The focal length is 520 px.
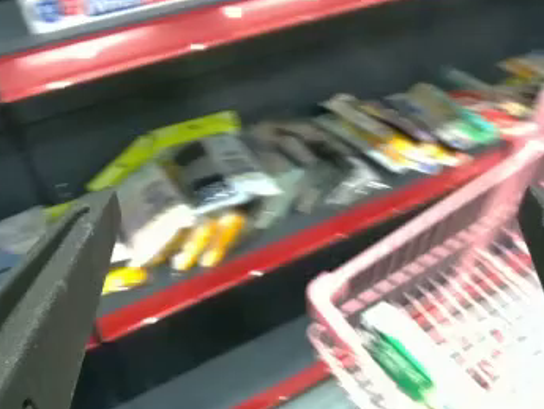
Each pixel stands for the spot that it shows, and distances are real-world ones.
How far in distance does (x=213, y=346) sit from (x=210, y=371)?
2.30 inches

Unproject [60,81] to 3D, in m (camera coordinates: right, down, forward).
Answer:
(-0.223, -0.128, 0.545)

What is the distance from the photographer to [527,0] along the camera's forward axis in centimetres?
132.2

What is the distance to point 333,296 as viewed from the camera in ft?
1.836

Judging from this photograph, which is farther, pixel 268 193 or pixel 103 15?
pixel 268 193

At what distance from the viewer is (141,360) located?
1071mm

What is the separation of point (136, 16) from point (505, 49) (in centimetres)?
113.7

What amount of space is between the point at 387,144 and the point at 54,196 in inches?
26.44

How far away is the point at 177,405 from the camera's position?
111.5 centimetres

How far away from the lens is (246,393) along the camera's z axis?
3.694 ft

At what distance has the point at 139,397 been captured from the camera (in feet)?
3.699

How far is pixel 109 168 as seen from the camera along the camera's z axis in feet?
3.181

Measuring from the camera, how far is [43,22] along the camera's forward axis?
546mm

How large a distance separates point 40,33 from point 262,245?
0.491m

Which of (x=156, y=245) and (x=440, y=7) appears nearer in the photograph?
(x=156, y=245)

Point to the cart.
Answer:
(532, 144)

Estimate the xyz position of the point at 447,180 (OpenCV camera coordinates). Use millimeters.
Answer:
(355, -46, 1065)
